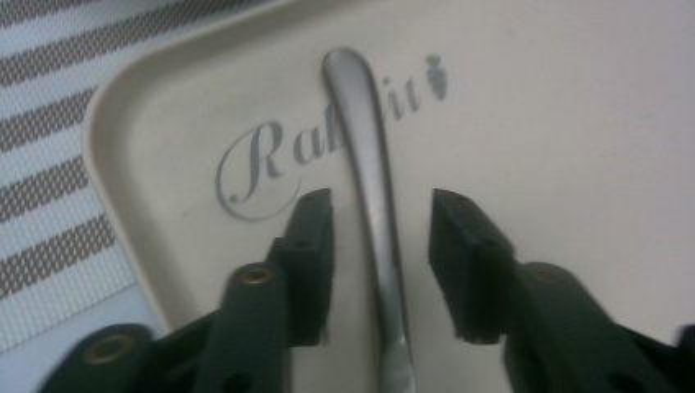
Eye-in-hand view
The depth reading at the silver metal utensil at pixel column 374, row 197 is 0.13 m.
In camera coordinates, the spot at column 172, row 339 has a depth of 0.06 m.
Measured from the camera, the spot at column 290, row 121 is 0.13 m away.
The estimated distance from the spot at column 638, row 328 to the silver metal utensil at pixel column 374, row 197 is 0.11 m.
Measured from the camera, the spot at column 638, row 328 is 0.14 m away.
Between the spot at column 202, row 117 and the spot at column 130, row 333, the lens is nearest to the spot at column 130, row 333.
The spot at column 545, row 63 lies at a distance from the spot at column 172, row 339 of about 0.17 m.
